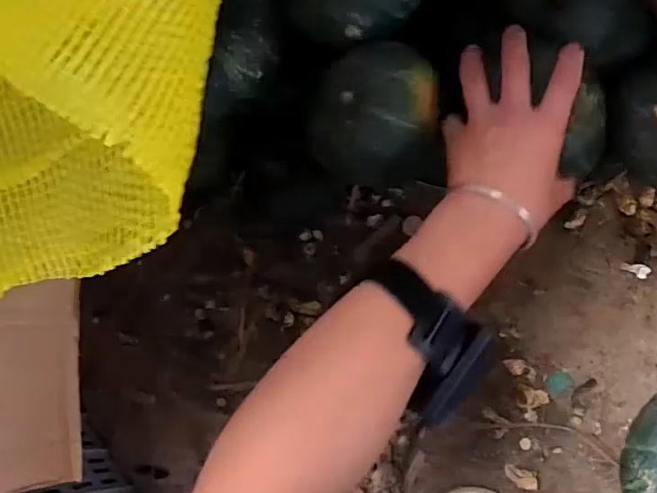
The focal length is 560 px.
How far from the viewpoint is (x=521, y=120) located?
338 millimetres

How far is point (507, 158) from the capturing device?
0.332 m

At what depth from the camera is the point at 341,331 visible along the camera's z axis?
28.5 cm

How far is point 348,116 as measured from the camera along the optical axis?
0.385m

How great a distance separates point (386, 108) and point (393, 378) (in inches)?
7.19

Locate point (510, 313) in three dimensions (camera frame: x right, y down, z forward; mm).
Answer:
(160, 59, 471)

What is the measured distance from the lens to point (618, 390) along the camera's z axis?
1.413ft

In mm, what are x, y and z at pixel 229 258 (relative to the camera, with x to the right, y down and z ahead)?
(-102, 11, 564)

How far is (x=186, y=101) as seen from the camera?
8.14 inches

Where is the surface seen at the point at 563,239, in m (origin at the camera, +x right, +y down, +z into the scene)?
(0.205, -0.008, 0.461)

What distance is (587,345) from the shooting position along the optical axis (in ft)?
1.461

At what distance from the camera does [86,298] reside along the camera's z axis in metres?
0.562

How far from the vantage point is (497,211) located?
0.317 meters
